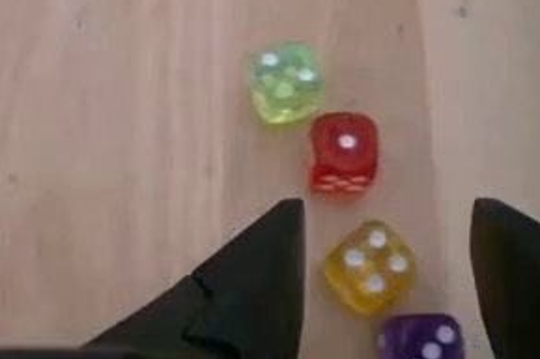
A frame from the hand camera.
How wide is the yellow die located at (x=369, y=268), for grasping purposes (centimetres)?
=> 1.6cm
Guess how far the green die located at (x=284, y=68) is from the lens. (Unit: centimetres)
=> 13.0cm
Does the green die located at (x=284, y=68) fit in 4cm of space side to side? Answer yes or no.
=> yes
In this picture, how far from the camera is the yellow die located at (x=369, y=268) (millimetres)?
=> 117mm
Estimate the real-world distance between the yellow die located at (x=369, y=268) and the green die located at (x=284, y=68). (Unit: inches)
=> 1.8in
